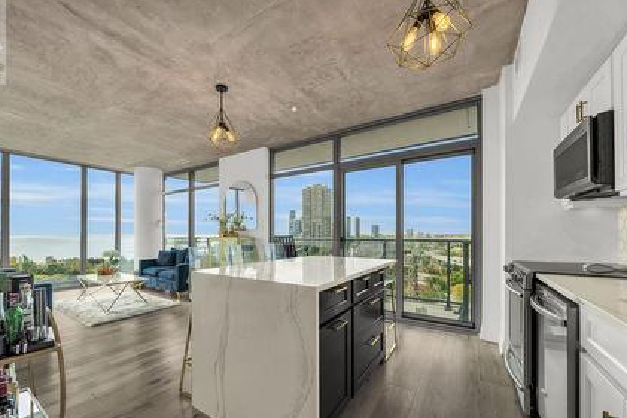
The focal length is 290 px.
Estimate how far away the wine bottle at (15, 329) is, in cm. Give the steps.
Endpoints: (15, 304), (15, 354)
True size: about 23.0 cm
Size in pixels = 354 - 304 = 50 px
Distance = focal length * true size / size in pixels = 290 * 23.0 / 50 = 133.4 cm
